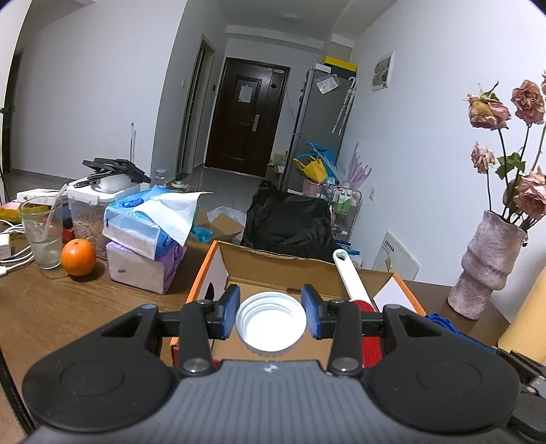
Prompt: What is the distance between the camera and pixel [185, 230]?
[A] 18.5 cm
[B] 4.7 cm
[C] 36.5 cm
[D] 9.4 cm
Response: C

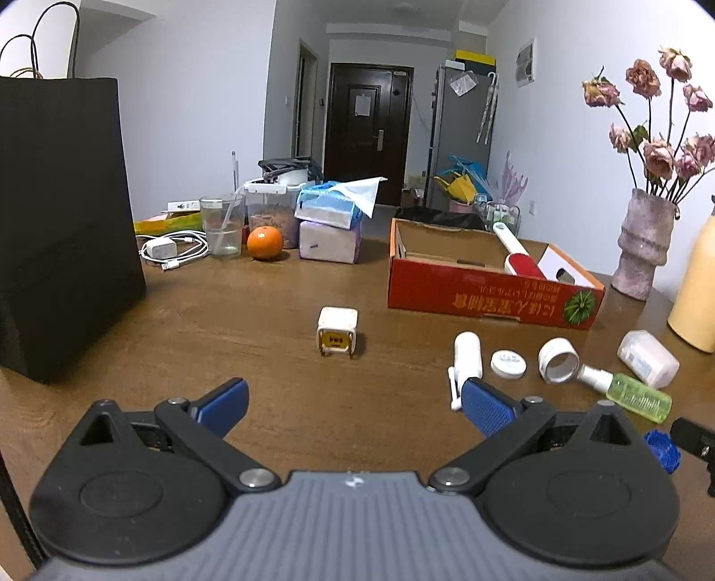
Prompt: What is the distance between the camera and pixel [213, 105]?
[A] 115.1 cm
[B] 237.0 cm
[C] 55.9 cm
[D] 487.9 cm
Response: B

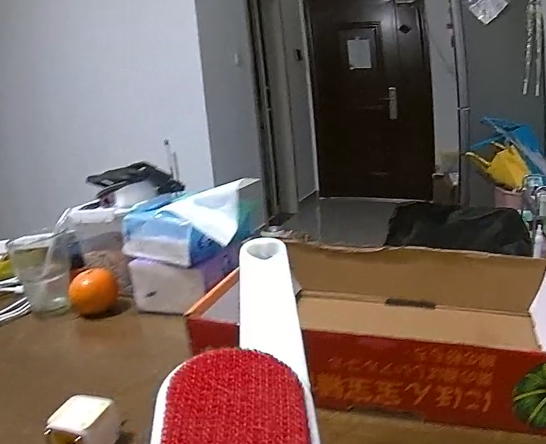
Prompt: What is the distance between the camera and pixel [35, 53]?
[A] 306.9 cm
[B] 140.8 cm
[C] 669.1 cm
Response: A

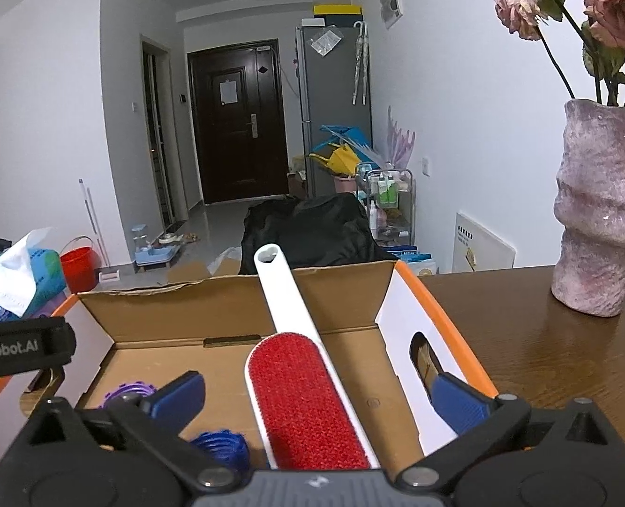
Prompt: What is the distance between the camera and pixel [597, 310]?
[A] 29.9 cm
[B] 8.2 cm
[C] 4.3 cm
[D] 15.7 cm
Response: A

